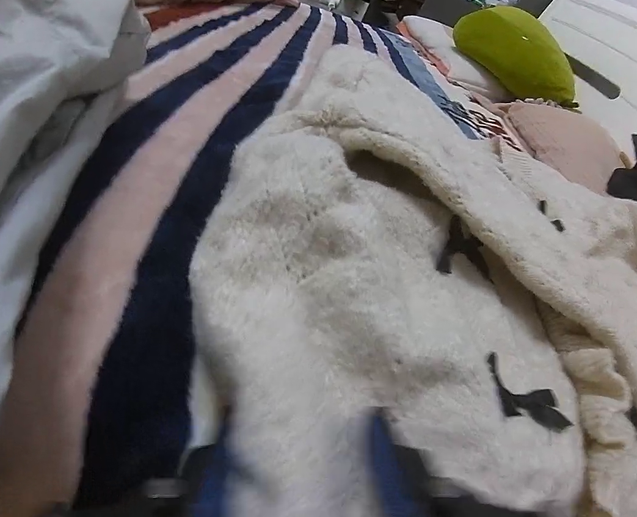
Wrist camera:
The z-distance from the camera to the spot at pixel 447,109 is 567 mm.
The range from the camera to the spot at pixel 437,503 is 65 mm.
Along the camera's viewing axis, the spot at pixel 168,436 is 103 mm out.
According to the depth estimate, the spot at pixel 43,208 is 96 mm from the camera.
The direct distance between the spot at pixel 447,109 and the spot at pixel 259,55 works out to 315 mm.
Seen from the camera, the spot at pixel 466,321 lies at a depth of 169 mm.
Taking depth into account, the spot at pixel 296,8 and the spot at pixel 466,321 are 1085 mm apart.
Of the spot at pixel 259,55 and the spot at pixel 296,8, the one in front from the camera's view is the spot at pixel 259,55.
